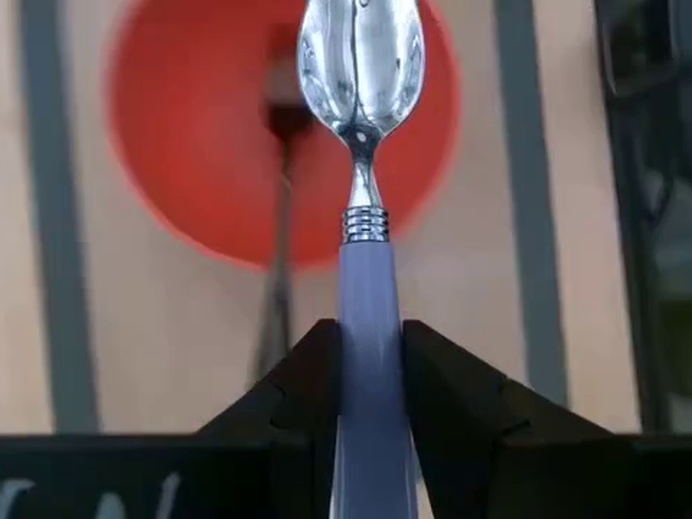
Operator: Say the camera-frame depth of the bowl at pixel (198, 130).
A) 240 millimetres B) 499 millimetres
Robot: A
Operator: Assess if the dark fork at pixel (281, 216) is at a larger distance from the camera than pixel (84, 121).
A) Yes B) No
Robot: B
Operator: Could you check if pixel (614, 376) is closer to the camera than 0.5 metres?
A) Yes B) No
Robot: A
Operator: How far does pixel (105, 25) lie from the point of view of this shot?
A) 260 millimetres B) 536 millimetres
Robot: A
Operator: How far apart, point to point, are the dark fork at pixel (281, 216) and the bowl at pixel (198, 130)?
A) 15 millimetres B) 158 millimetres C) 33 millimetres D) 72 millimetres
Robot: D
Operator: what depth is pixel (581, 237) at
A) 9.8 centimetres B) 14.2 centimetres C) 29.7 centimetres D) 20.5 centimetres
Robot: C
